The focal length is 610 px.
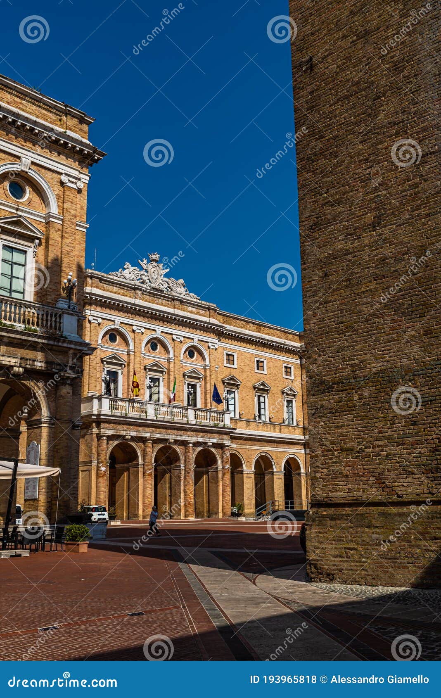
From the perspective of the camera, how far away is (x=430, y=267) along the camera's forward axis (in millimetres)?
10266

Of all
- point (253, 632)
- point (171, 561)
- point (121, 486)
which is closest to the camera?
point (253, 632)

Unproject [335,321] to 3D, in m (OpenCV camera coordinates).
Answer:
(2.15, -0.52, 11.41)

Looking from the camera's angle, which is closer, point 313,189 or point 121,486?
point 313,189

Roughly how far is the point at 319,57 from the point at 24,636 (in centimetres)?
1149

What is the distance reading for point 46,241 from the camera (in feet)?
78.4

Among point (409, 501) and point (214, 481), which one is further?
point (214, 481)

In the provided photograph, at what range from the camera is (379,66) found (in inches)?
449

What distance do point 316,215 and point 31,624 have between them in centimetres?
865

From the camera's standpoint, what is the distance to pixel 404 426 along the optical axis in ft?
33.2

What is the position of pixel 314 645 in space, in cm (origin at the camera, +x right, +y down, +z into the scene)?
(93, 296, 610)

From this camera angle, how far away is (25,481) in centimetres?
2169

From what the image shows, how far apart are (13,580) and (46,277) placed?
542 inches

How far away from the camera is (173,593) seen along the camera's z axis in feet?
32.6

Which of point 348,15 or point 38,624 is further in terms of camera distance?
point 348,15

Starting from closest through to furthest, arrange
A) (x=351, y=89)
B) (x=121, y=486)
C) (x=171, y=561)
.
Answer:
(x=351, y=89), (x=171, y=561), (x=121, y=486)

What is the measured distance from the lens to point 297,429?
52469 millimetres

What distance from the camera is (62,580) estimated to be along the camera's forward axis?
38.6 feet

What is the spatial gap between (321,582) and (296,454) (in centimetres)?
4169

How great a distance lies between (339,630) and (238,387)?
4150cm

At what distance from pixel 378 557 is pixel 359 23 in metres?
9.84

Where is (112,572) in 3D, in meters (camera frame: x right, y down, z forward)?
(-2.28, 4.75, 12.98)

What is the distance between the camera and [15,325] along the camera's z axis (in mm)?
21156
